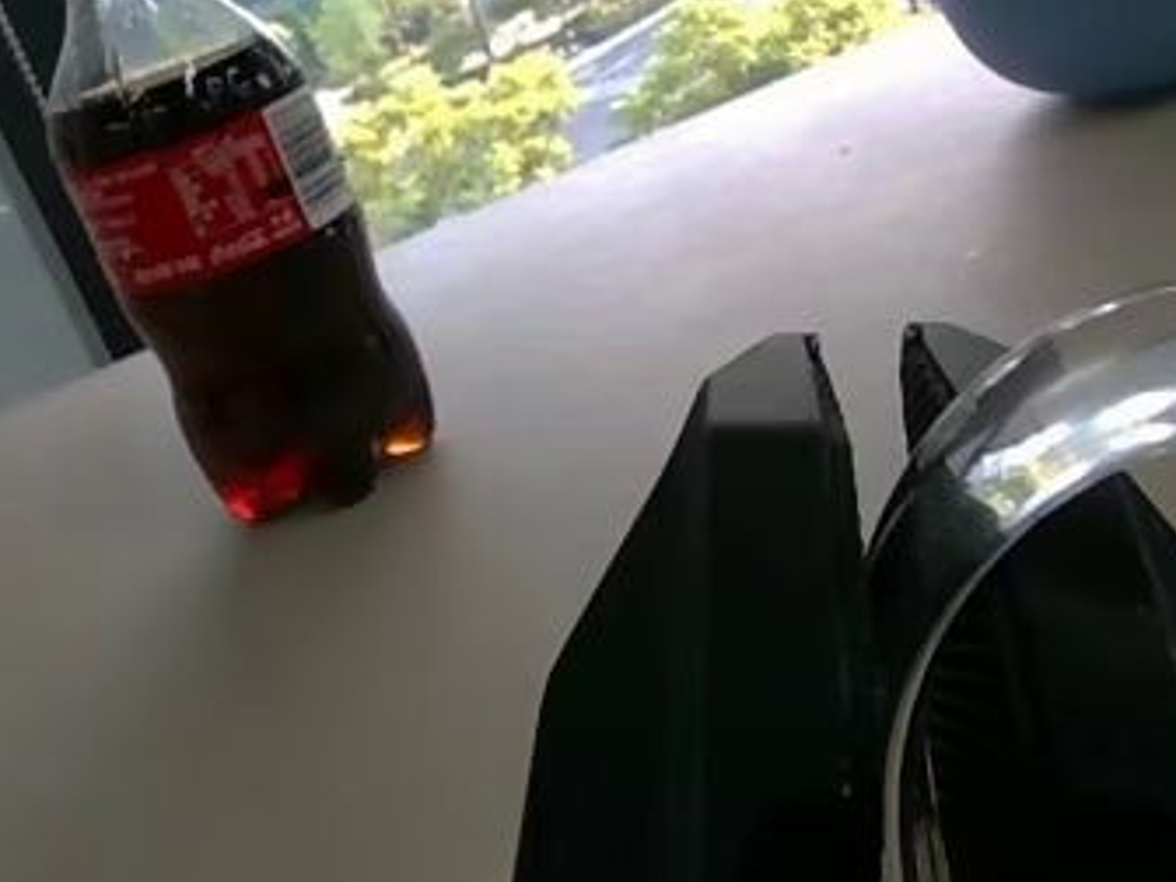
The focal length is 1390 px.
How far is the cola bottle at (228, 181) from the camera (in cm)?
30.5
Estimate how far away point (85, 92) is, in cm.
29.6
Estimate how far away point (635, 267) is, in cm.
42.1
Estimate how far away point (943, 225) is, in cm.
37.4
